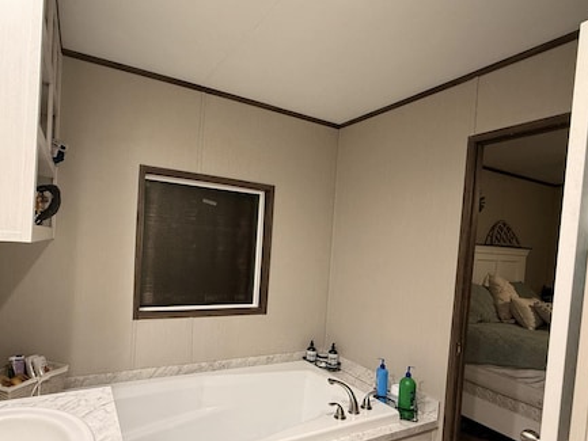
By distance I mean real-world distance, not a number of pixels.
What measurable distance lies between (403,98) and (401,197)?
65cm

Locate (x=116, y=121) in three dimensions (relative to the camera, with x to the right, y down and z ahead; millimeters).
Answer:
(-1077, -584, 2136)

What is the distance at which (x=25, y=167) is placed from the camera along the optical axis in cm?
106

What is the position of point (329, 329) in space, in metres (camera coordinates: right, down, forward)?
(0.28, 0.91, 2.91)

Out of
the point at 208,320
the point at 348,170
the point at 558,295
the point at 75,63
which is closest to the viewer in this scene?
the point at 558,295

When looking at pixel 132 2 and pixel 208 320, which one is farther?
pixel 208 320

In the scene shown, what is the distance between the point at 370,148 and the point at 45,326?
2.45 meters

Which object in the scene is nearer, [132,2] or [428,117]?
[132,2]

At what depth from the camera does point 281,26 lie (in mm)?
1806

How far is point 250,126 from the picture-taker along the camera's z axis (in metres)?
2.63

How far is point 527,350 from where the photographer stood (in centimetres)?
283

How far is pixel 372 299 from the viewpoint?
2586 millimetres

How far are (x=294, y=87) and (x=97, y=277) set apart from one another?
5.65ft

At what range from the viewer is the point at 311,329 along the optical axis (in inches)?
113

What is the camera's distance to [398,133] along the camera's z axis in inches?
102

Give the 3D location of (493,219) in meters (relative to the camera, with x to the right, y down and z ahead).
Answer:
(2.30, 0.02, 4.47)

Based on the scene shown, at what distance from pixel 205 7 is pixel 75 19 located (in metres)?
0.66

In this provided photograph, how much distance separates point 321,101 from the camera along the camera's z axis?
264 cm

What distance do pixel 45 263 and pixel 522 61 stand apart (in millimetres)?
2751

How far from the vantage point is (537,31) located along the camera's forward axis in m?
1.85

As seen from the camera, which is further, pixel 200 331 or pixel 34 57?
pixel 200 331

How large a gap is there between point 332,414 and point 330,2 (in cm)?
217

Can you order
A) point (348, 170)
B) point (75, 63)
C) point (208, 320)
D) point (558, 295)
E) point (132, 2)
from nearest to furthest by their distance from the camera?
1. point (558, 295)
2. point (132, 2)
3. point (75, 63)
4. point (208, 320)
5. point (348, 170)
